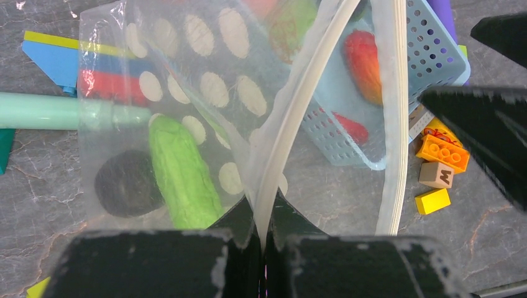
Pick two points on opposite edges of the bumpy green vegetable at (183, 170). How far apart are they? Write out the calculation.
True span: about 4.4 cm
Opposite edges: (157, 181), (204, 163)
Span in pixels = sqrt((204 - 157)^2 + (181 - 163)^2) = 50 px
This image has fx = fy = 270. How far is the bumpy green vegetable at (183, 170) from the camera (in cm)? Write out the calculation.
Depth = focal length * true span / span in pixels = 270 * 4.4 / 50 = 23.8 cm
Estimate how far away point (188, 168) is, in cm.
22.1
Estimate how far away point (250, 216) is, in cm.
9.2
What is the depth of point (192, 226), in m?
0.210
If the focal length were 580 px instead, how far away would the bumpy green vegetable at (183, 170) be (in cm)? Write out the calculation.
Depth = focal length * true span / span in pixels = 580 * 4.4 / 50 = 51.0 cm
